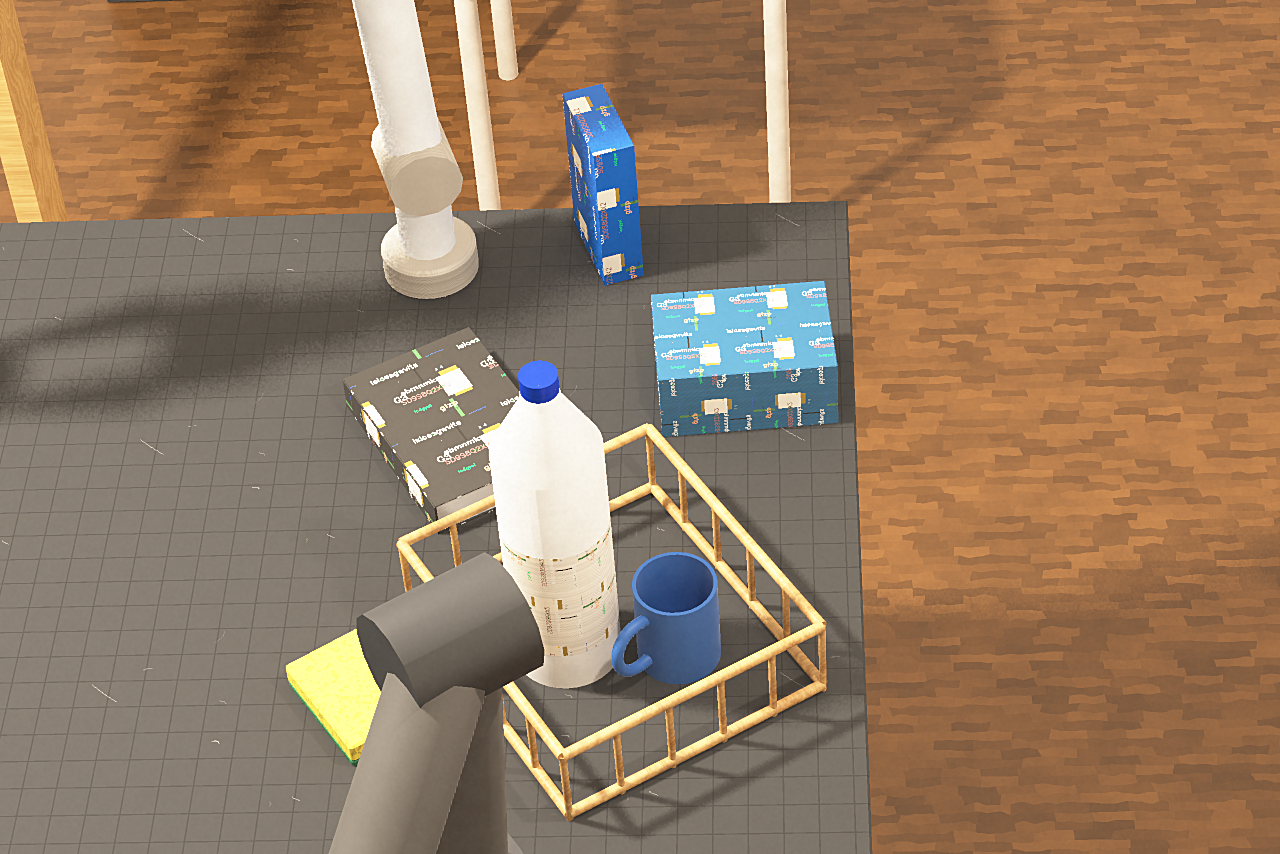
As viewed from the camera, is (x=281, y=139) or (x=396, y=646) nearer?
(x=396, y=646)

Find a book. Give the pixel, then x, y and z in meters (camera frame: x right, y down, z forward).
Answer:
[436,420], at (-0.177, -0.006, 2.601)

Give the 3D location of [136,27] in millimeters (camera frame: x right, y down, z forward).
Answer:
(-736, -584, 4379)

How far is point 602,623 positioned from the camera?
7.838ft

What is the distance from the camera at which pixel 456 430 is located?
2.591 m

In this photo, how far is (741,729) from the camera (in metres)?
2.375

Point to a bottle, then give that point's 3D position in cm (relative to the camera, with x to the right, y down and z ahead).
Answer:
(557, 527), at (-6.3, 7.7, 228.9)

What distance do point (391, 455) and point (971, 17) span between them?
1.929 meters

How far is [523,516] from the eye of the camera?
2.287 meters

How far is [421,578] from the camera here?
241.3 cm

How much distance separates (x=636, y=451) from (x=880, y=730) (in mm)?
877

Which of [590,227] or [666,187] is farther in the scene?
[666,187]

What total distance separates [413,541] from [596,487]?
0.726 feet

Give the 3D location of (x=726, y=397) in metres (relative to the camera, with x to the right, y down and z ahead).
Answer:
(0.075, -0.025, 2.589)

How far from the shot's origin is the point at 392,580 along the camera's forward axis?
8.260 feet

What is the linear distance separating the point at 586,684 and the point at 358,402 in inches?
14.40

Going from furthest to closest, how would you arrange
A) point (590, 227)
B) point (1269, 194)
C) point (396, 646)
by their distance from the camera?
point (1269, 194) → point (590, 227) → point (396, 646)

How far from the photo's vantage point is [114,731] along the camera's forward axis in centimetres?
241.8

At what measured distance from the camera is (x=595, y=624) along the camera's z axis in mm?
2382
